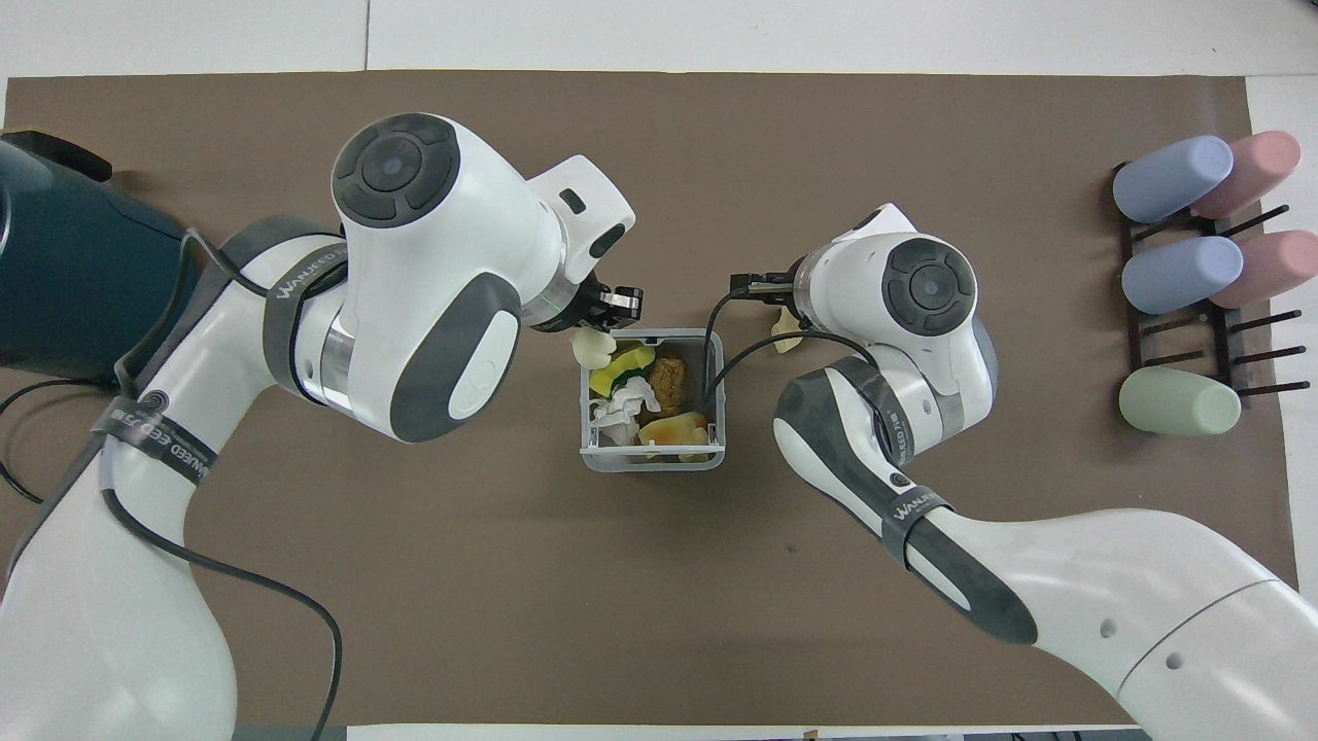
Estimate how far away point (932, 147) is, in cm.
88.6
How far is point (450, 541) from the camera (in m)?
0.839
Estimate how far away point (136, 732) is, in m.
0.295
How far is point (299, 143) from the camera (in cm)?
88.9
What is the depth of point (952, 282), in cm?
51.1
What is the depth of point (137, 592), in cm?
32.9
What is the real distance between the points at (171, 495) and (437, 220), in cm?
21.6
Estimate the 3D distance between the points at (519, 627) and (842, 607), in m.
0.377
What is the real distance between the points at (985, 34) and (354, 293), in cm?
88.2
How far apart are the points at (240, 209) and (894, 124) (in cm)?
82.8
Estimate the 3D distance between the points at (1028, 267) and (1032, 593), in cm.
57.1
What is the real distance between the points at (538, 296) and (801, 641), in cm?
56.0
